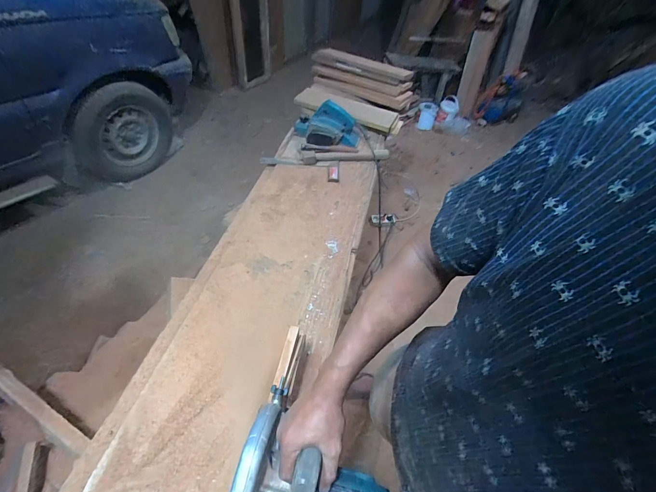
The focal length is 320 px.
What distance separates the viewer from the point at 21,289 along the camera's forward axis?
5.252ft

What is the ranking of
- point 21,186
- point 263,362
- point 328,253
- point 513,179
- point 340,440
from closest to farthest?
1. point 513,179
2. point 340,440
3. point 263,362
4. point 328,253
5. point 21,186

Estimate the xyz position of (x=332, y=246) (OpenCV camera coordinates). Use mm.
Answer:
(14, 1, 1002)

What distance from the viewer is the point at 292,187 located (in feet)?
3.81

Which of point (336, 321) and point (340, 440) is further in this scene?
point (336, 321)

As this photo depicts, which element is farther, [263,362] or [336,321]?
[336,321]

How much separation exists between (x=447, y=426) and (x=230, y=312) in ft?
2.01

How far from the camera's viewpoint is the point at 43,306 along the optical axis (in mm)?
1609

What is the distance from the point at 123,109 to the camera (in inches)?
82.05

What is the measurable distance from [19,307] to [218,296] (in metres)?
1.42

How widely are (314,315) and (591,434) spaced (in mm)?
686

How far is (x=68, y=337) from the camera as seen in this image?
5.116 feet

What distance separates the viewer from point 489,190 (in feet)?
1.03

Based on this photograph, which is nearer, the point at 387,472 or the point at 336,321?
the point at 336,321

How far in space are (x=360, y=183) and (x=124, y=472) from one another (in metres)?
1.02

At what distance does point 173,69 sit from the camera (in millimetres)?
2398

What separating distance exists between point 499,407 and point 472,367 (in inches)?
1.45

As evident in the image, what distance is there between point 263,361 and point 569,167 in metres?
0.71

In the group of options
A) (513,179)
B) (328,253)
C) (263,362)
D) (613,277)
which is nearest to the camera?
(613,277)

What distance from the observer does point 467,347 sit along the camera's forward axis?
0.31 metres

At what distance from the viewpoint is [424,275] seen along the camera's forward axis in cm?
42.8

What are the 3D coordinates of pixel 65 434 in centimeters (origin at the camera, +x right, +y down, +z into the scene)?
(-61.8, 44.3, 75.0)

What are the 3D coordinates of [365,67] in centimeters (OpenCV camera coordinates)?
(18.6, -89.9, 161.1)
